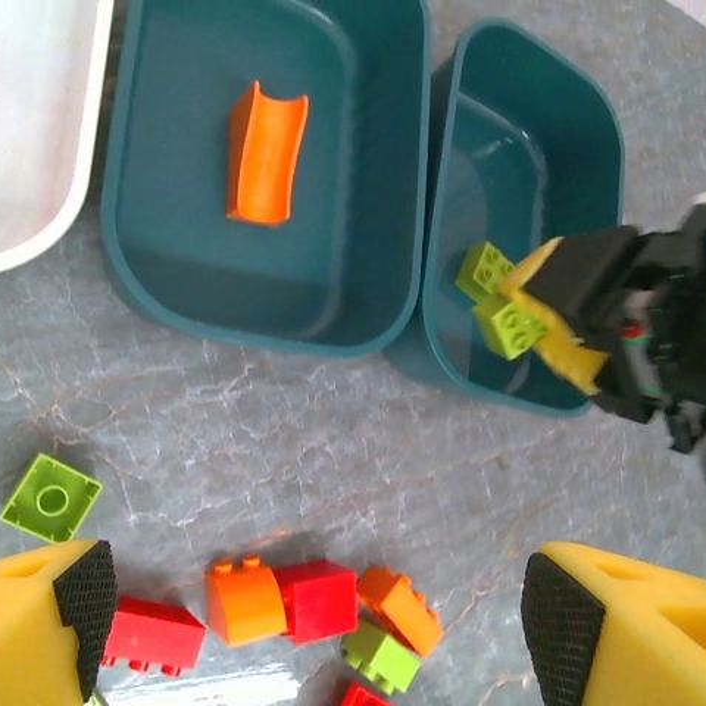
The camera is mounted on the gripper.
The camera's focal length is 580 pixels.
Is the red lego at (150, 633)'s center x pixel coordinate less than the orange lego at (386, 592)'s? yes
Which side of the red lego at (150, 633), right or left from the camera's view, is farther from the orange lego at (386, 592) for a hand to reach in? left
